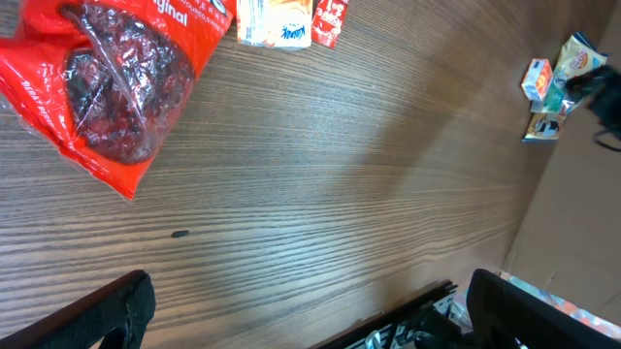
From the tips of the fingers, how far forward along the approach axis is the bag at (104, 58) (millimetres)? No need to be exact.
The gripper's remaining advance to be level with the bag at (104, 58) is 78 mm.
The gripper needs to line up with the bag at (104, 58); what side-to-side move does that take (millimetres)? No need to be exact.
With respect to the gripper tips, the lateral displacement of the bag at (104, 58) is 92 mm left.
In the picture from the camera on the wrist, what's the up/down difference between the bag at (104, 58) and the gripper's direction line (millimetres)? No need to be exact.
To line the gripper up with the bag at (104, 58) in its own frame, it must move 58 mm up.
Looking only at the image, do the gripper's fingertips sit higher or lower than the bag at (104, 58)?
The gripper's fingertips are lower in the image.
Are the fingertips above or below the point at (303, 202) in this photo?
In the photo, the fingertips are below the point at (303, 202).
